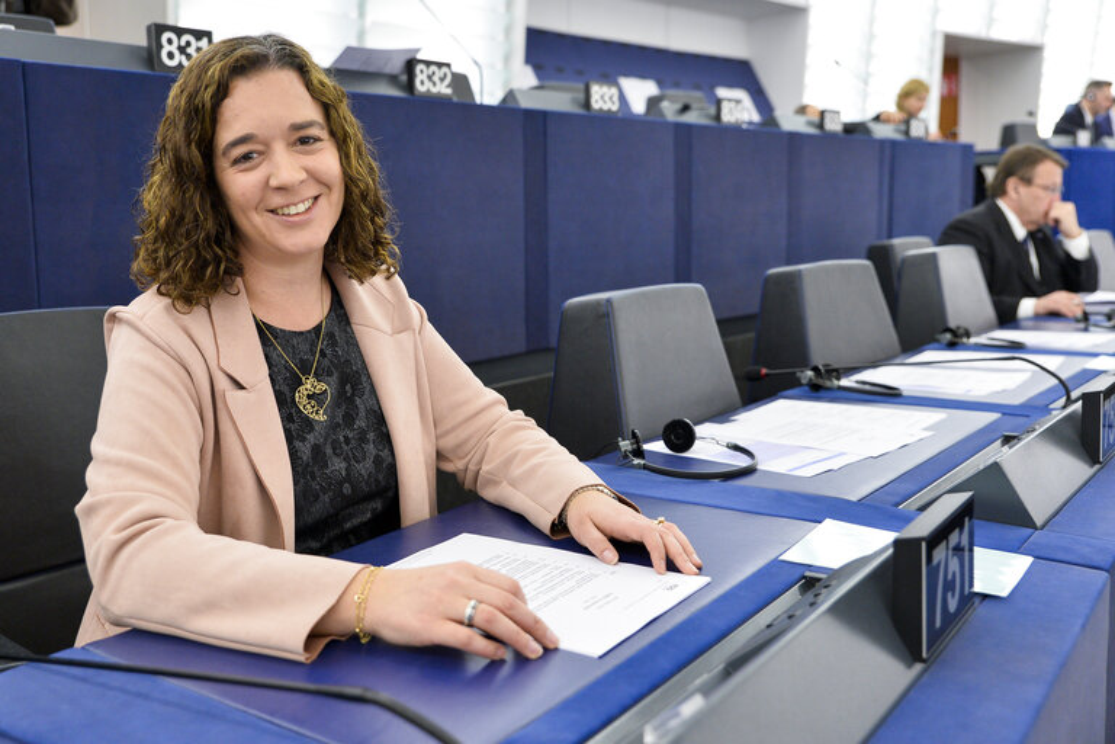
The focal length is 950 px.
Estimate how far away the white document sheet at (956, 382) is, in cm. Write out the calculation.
Opposite edges: (853, 378), (1031, 375)
Real size across the view ≈ 37.6 cm
Size in pixels = √((1031 - 853)² + (378 - 375)²) = 178 px
Distance = focal length · real size / size in pixels = 950 · 37.6 / 178 = 200.7 cm
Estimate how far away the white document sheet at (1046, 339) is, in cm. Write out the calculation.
Opposite edges: (977, 338), (1114, 341)
Real size across the view ≈ 37.1 cm
Size in pixels = √((1114 - 977)² + (341 - 338)²) = 137 px
Distance = focal length · real size / size in pixels = 950 · 37.1 / 137 = 257.3 cm
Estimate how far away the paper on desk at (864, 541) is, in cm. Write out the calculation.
Opposite edges: (798, 541), (1020, 581)
Real size across the view ≈ 23.5 cm
Size in pixels = √((1020 - 798)² + (581 - 541)²) = 226 px
Distance = focal length · real size / size in pixels = 950 · 23.5 / 226 = 98.8 cm
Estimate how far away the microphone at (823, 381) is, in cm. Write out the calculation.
Opposite edges: (743, 374), (900, 388)
Real size across the view ≈ 31.0 cm
Size in pixels = √((900 - 743)² + (388 - 374)²) = 158 px
Distance = focal length · real size / size in pixels = 950 · 31.0 / 158 = 186.4 cm
